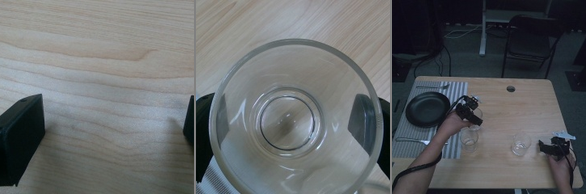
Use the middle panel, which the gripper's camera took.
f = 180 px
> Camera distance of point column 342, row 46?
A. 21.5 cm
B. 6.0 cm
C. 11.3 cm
A
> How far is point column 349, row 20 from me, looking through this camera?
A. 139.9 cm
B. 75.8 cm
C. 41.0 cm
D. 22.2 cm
D
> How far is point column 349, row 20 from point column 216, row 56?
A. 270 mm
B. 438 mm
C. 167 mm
C
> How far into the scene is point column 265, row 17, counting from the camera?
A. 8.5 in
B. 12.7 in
A
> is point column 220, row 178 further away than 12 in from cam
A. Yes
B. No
B
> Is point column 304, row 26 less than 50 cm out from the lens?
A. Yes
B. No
A
